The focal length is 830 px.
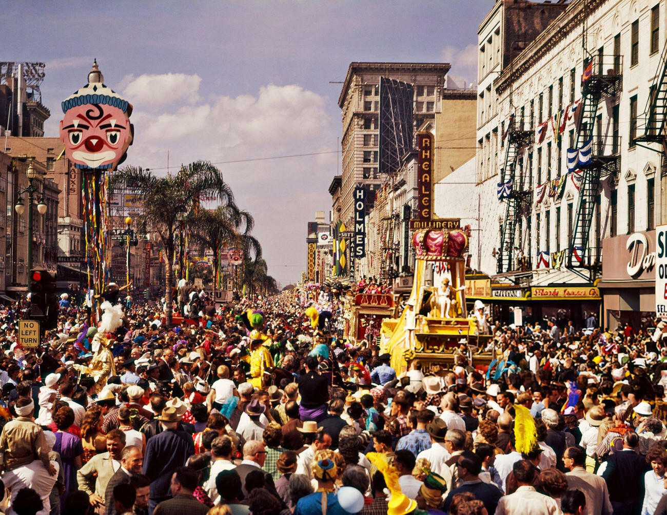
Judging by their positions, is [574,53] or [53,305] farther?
[574,53]

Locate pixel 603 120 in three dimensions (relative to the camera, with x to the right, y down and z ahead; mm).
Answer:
(11093, -5636, 34031)

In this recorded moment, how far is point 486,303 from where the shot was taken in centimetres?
4325

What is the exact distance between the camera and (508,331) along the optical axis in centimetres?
3027

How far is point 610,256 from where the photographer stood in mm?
31484

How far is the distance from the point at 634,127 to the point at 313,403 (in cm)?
2425

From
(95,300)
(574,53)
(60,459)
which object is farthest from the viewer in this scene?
(574,53)

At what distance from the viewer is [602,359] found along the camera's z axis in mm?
18625

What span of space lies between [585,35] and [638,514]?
32.0 m

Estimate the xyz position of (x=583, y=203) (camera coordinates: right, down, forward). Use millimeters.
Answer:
(10523, -2282, 34938)

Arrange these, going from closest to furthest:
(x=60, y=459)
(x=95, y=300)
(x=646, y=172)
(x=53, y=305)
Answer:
(x=60, y=459)
(x=53, y=305)
(x=95, y=300)
(x=646, y=172)

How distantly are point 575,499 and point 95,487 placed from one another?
13.5 feet

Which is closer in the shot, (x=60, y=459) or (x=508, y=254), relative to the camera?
(x=60, y=459)

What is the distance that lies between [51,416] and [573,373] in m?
8.86

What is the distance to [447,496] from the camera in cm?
678

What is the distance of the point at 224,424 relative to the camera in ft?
27.0

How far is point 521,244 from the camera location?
4600cm

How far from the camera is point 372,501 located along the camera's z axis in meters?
6.49

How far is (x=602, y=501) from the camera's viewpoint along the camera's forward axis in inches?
285

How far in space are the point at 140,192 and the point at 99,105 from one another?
47.2 ft

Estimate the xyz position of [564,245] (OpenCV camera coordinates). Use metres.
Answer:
(10.80, -0.56, 38.81)

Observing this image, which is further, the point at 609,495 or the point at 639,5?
the point at 639,5

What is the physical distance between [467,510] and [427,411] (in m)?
2.91
